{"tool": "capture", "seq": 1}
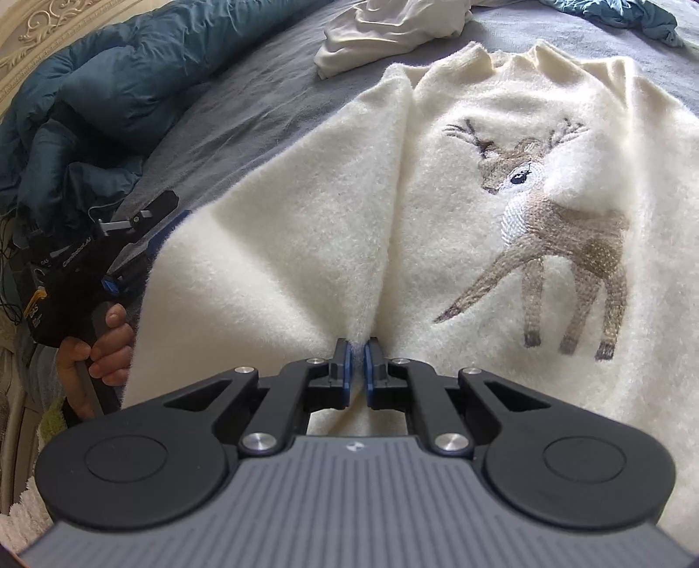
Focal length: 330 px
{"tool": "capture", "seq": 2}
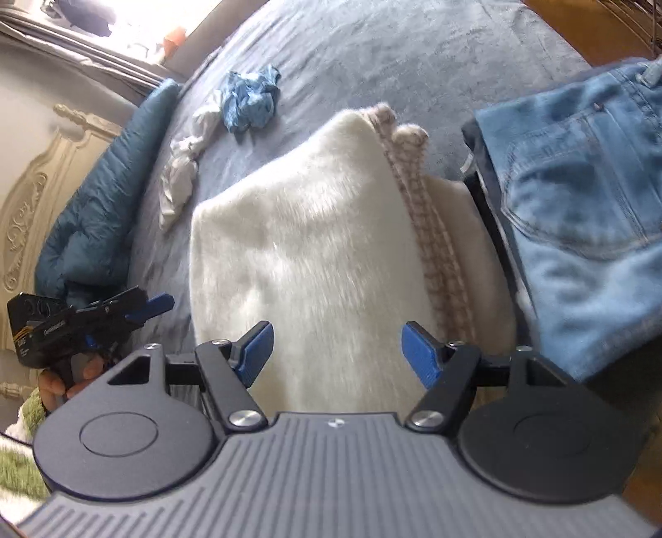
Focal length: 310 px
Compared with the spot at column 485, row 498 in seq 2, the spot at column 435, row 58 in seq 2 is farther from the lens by 0.35 m.
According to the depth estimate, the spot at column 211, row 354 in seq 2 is 0.09 m from the camera.
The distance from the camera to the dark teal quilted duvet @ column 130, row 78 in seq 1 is 0.49 m.
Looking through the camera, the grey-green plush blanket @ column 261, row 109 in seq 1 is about 0.42 m away.
